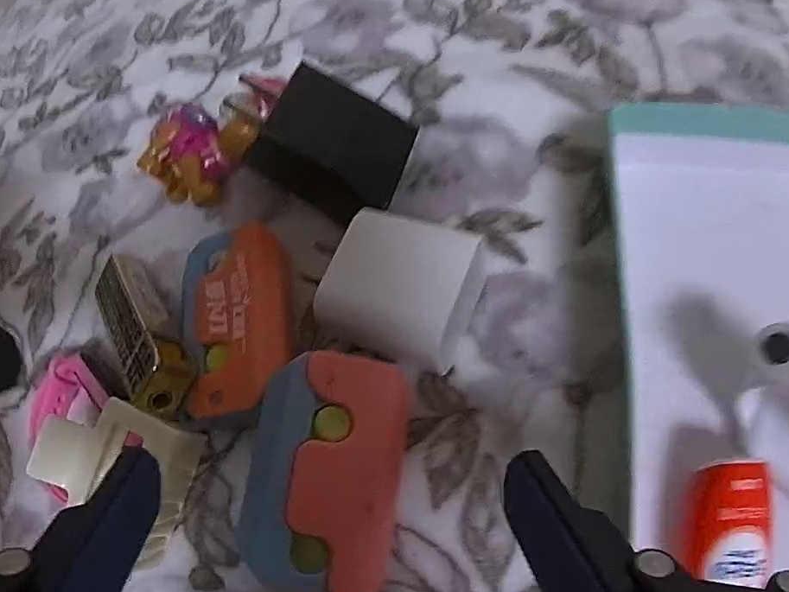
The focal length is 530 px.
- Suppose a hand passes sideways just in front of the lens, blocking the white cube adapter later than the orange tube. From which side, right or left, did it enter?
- Right
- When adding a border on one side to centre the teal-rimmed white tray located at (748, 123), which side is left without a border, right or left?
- Left
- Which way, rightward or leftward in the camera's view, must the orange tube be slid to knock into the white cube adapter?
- Leftward
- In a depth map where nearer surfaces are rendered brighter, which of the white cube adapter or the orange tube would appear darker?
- The white cube adapter
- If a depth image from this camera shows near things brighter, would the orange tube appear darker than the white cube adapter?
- No
